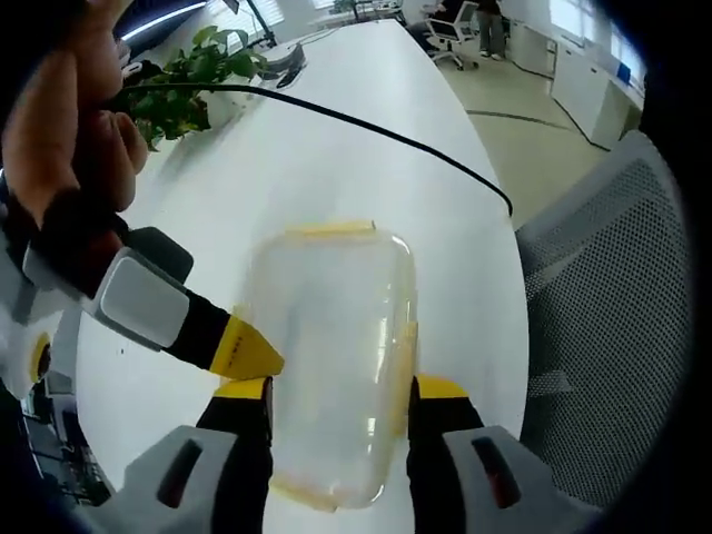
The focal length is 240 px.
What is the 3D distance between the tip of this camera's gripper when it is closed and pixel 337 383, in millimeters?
72

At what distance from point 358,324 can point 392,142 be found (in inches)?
8.96

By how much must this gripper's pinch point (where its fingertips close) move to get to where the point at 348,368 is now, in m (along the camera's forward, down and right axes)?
(0.059, 0.032, 0.002)

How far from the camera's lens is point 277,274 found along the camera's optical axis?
0.236 m

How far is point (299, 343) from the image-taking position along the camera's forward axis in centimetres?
20.2

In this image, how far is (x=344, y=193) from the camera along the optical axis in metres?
0.255

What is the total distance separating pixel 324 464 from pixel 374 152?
341 mm

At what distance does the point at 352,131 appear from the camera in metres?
0.299

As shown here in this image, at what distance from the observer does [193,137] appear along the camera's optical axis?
525mm

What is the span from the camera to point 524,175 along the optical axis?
1.100 meters

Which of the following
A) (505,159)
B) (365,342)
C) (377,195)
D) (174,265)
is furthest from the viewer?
(505,159)

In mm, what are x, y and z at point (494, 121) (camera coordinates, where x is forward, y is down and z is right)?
(1309, -1148, 1136)

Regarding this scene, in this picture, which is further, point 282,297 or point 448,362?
point 282,297

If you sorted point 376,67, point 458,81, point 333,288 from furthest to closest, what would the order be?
point 458,81 > point 376,67 > point 333,288

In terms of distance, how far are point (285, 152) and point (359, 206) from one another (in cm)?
17.2

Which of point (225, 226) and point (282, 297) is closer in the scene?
point (282, 297)

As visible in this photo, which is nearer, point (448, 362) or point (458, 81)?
point (448, 362)

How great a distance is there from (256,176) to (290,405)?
1.003 feet

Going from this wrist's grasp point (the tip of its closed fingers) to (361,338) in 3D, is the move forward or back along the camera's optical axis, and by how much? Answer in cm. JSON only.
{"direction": "forward", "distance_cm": 6.6}

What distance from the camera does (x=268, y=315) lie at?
22.1 cm

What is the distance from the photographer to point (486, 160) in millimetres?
228

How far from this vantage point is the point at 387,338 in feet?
0.608

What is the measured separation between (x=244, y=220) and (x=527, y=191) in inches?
58.85

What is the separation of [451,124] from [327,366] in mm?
338

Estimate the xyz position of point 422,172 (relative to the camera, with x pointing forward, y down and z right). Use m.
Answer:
(0.241, -0.108, 0.082)

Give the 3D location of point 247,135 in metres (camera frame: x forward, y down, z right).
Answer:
(0.389, -0.270, -0.205)

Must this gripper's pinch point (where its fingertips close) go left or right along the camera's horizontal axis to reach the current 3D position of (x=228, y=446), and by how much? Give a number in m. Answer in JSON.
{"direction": "left", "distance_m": 0.032}
